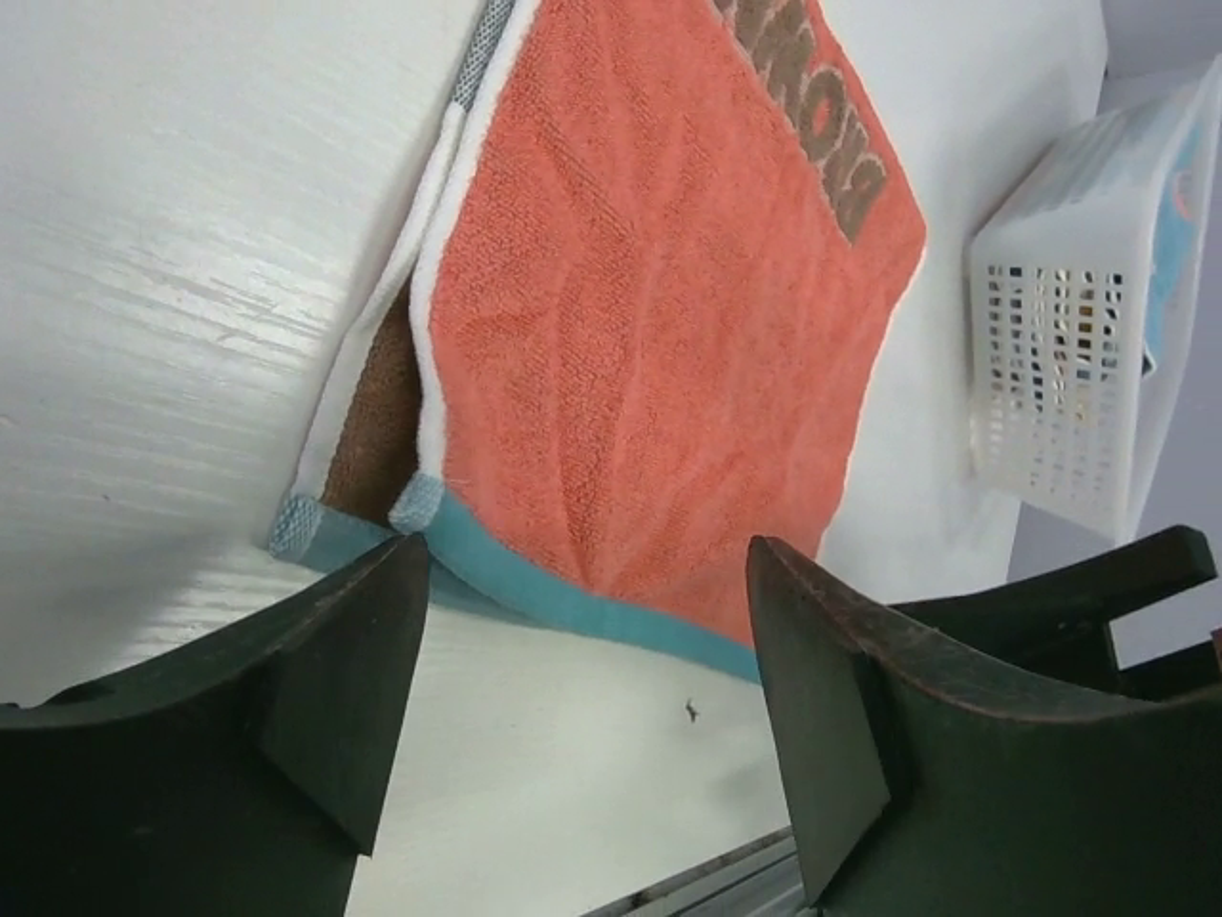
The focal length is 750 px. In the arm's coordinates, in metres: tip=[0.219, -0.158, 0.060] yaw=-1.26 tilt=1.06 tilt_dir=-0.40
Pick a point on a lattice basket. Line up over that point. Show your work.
Lattice basket: pixel (1083, 266)
Spot straight below the gripper: (448, 517)
Offset right in the image ≈ 0.397 m
Offset up in the image ≈ 0.082 m
Image right, in the arm's axes = (cos(yaw), sin(yaw)) = (cos(-1.26), sin(-1.26)) = (0.306, -0.952)
Image up, in the arm's axes = (-sin(yaw), cos(yaw)) = (0.952, 0.306)
Move = offset right × image right + offset up × image up = 0.397 × (0.306, -0.952) + 0.082 × (0.952, 0.306) = (0.200, -0.353) m
New position = tip + move = (0.219, -0.158) + (0.200, -0.353) = (0.419, -0.511) m
Distance to move = √(0.200² + (-0.353)²) = 0.406 m
Lined up to begin with (within 0.02 m)? 0.406 ≥ 0.02, so no
